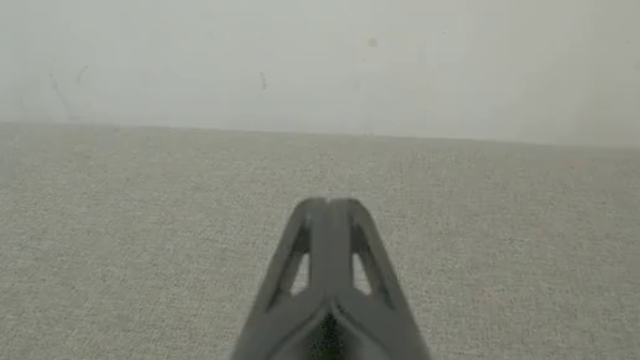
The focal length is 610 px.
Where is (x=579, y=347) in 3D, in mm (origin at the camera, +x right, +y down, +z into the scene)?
(122, 78, 286)

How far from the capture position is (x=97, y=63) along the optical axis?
2.269 ft

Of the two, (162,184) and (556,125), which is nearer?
(162,184)

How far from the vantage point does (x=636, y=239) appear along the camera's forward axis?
35.0 cm

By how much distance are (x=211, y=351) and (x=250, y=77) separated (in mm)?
408

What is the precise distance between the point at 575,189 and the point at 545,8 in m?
0.23

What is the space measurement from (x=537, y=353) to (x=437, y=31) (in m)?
0.38

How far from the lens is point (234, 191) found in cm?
42.3

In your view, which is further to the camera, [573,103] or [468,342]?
[573,103]

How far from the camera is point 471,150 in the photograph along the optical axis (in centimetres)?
45.3

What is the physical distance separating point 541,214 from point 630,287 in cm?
7.3

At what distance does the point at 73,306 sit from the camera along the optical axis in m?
0.34

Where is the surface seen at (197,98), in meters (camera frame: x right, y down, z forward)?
(-0.138, -0.092, 0.689)

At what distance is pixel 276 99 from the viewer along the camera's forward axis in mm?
668

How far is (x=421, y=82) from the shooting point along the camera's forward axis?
621 millimetres

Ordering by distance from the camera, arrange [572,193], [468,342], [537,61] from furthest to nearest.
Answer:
[537,61]
[572,193]
[468,342]

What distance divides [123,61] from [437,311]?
506 mm

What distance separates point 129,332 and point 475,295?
17.9 centimetres

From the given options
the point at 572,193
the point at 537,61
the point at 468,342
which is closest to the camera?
the point at 468,342

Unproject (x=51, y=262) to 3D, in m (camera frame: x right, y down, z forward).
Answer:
(-0.159, 0.049, 0.370)

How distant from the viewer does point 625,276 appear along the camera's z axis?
0.32 meters

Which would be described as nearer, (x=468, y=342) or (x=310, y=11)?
(x=468, y=342)

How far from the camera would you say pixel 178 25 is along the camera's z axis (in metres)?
0.64
